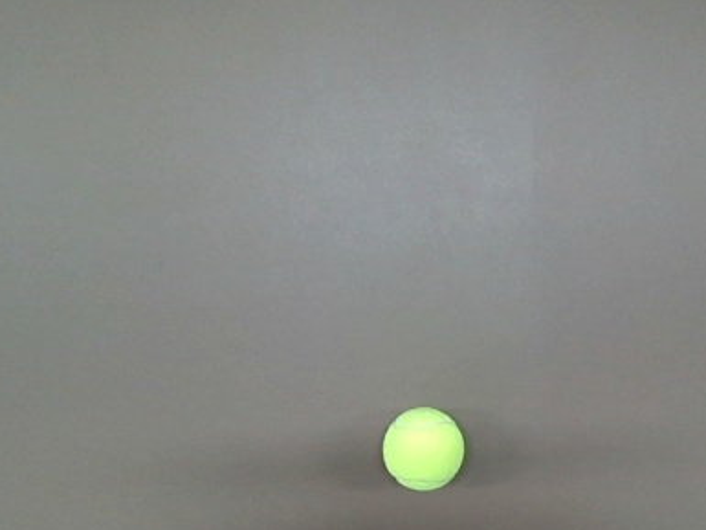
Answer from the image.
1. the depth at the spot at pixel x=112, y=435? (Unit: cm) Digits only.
55.4
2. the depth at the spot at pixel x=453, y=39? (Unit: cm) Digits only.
52.6
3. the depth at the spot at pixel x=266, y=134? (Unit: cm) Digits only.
54.0
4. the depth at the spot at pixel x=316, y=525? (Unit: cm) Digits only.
54.1
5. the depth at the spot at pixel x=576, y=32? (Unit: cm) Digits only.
51.7
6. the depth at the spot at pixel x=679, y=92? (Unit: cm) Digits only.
50.9
